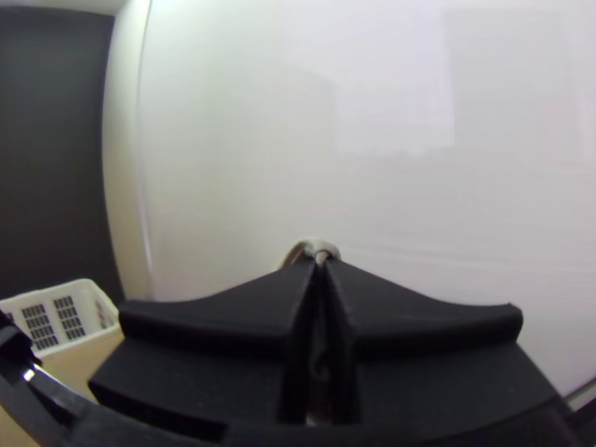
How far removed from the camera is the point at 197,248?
76.2cm

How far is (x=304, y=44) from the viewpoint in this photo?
45.7 cm

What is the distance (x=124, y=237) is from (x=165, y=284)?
42.3cm

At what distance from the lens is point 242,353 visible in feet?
0.13

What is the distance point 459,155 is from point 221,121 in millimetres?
510

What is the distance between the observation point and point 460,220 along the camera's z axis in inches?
14.66

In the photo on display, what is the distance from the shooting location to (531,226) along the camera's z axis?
309mm

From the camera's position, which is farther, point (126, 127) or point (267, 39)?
point (126, 127)

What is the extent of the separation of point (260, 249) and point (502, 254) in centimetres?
47.0

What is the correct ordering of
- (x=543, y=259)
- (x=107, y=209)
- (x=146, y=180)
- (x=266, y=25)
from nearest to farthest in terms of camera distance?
1. (x=543, y=259)
2. (x=266, y=25)
3. (x=146, y=180)
4. (x=107, y=209)

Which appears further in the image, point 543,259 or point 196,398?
point 543,259

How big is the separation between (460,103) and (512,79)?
0.306ft

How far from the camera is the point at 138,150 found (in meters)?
0.92

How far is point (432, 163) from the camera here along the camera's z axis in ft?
1.25

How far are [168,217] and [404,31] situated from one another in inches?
31.69

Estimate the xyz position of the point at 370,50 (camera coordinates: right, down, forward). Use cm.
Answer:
(11.5, -28.2, 39.1)

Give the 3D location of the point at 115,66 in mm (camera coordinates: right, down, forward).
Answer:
(-938, -734, 1040)

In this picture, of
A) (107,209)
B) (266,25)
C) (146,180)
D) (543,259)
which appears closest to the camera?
(543,259)

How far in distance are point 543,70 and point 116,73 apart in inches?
61.46

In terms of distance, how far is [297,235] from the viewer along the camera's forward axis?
54.9cm

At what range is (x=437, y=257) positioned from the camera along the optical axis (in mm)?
403

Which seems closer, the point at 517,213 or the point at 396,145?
the point at 517,213

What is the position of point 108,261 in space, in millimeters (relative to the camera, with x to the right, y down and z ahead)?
(-1090, 253, 1369)
